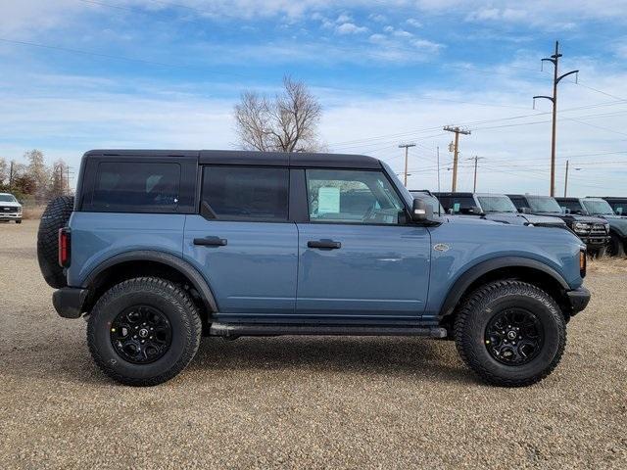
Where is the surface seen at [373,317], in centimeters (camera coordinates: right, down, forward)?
(49, 68, 448)

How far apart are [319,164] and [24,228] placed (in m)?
26.5

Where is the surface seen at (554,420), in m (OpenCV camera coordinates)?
(1.64, 1.27, 3.75)

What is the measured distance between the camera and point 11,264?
11.9 metres

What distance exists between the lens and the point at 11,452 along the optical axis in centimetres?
320

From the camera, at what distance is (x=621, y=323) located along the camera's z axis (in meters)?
6.82

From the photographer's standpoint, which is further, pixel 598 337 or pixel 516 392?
pixel 598 337

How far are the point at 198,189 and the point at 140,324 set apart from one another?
3.84 ft

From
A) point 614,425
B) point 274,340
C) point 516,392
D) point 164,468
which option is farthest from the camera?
point 274,340

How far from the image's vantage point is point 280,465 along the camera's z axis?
3102mm

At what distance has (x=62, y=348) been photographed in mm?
5465

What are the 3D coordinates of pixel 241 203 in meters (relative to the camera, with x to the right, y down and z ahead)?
(-0.59, -0.26, 4.48)

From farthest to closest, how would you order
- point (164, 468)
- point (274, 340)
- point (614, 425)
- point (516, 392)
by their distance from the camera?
1. point (274, 340)
2. point (516, 392)
3. point (614, 425)
4. point (164, 468)

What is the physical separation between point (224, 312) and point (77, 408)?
1.25 m

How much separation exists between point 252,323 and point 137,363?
94 centimetres

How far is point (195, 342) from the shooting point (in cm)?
433

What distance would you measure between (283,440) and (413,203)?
6.74 ft

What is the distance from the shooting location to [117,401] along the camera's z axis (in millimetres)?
4023

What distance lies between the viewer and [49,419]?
145 inches

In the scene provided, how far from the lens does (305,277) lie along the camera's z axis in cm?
435

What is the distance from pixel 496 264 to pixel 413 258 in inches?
26.0

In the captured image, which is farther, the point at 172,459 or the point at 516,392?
the point at 516,392

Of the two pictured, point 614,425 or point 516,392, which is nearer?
point 614,425
